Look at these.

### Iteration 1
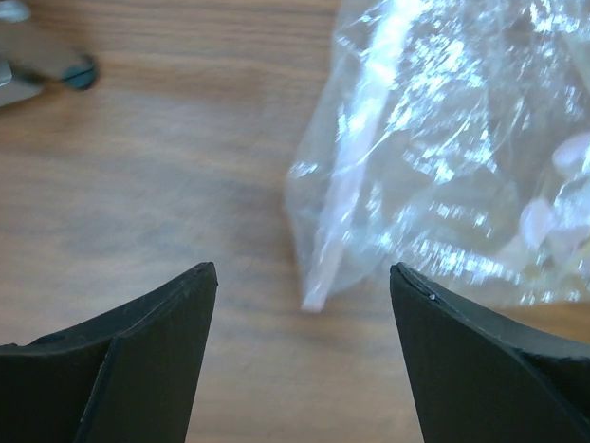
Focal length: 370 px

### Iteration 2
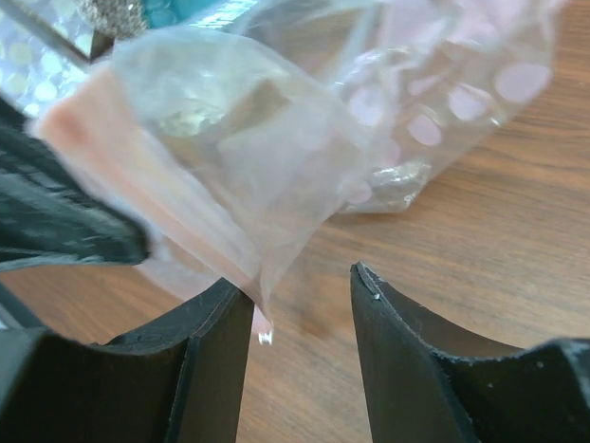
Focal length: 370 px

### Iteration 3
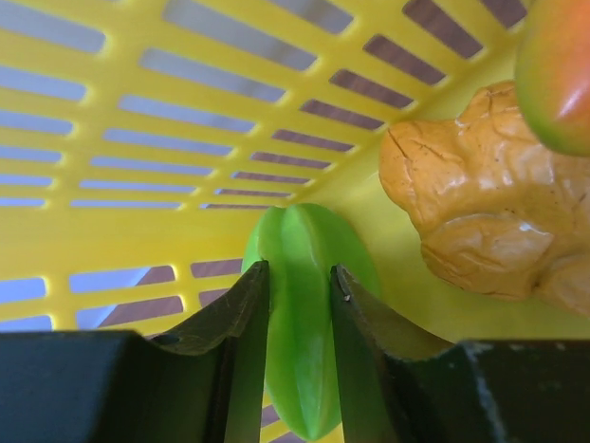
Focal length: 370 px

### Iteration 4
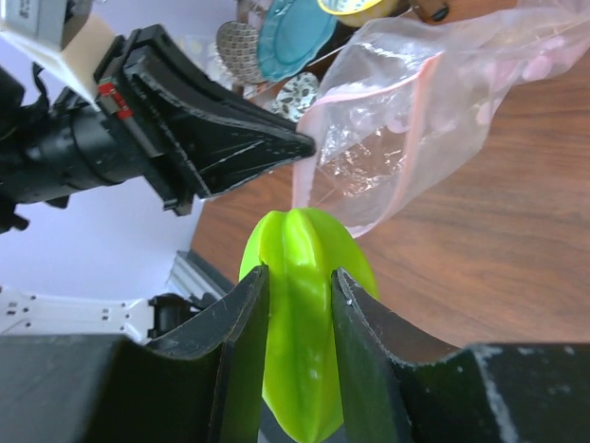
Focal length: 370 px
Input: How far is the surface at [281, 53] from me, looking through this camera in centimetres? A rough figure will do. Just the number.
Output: 63
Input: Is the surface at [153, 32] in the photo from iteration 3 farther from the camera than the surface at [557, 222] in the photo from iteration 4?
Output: Nope.
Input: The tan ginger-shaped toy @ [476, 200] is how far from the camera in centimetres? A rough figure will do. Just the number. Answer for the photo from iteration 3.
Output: 11
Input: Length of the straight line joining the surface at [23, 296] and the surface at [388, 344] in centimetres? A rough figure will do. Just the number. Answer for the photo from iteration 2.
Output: 55
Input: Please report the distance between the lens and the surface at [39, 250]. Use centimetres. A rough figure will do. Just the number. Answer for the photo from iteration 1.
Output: 24
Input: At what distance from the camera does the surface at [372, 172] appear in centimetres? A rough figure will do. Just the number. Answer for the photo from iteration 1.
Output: 22
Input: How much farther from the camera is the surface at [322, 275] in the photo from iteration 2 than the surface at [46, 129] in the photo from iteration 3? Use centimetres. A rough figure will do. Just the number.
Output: 22
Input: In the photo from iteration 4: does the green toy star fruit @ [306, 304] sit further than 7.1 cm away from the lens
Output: Yep.
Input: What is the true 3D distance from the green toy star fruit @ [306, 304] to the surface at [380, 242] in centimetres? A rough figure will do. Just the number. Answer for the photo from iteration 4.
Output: 33
